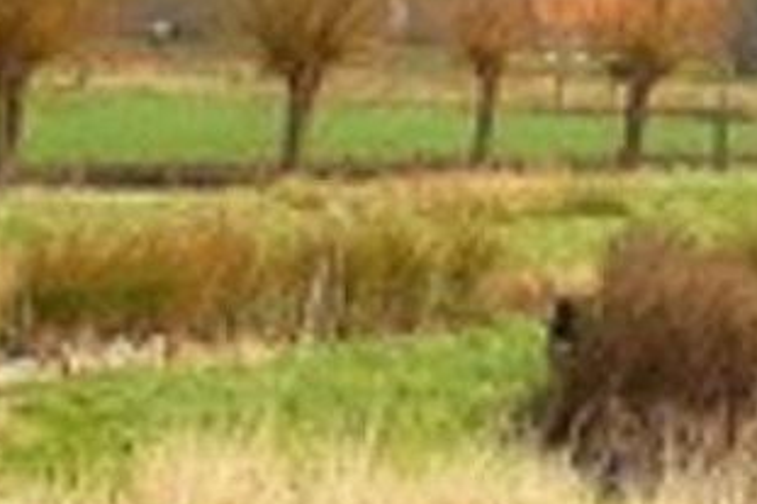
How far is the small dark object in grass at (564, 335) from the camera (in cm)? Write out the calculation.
Edge pixels: (569, 295), (557, 367)
Real size ≈ 39.4 cm
Size in the image = √((569 − 557)² + (367 − 295)²) = 73 px
Focal length ≈ 2970 px
Distance = focal length × real size / size in the image = 2970 × 39.4 / 73 = 1603.0 cm
